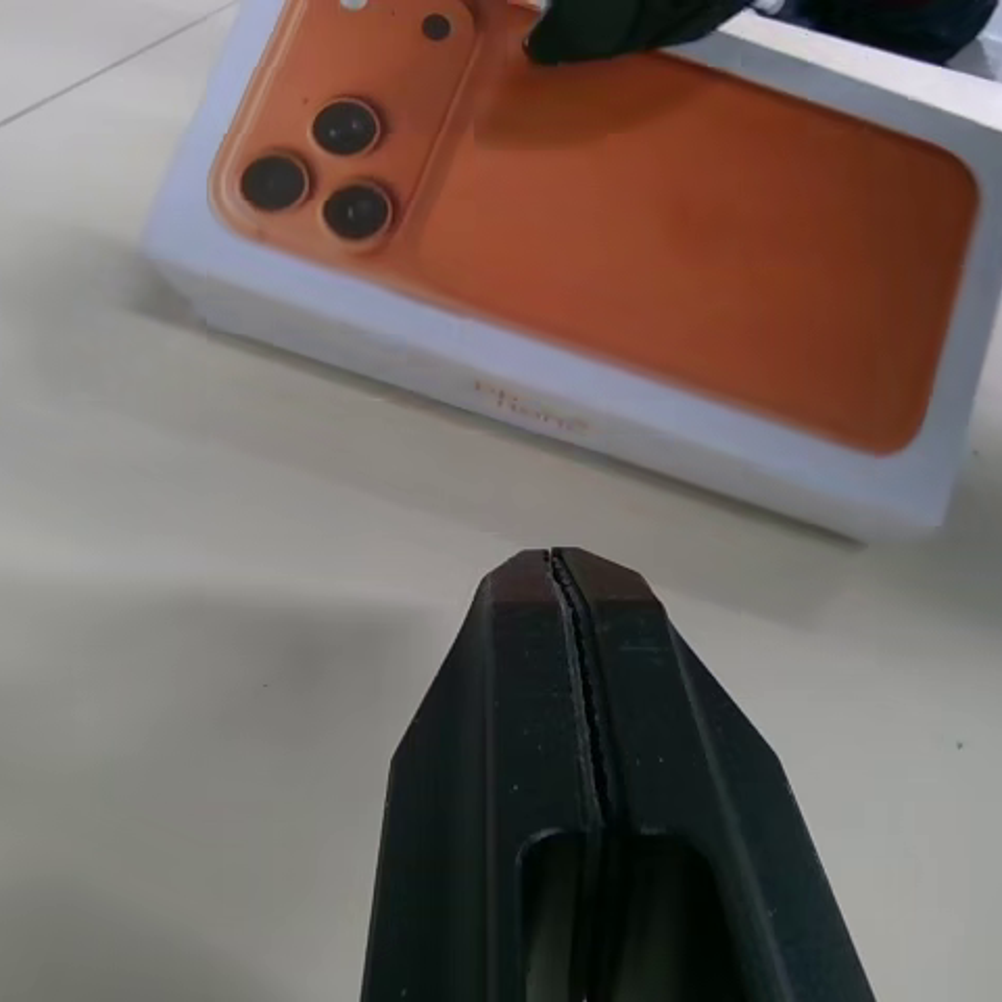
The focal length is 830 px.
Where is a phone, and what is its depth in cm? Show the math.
Position in the image: (708, 230)
Endpoints: (256, 75), (950, 316)
Size in the image = √((950 − 256)² + (316 − 75)²) = 735 px
Real size ≈ 16.0 cm
Depth = focal length × real size / size in the image = 830 × 16.0 / 735 = 18.1 cm
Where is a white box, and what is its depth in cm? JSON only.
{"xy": [303, 307], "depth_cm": 17.2}
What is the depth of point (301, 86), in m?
0.179
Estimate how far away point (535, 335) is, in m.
0.171
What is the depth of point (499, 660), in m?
0.068
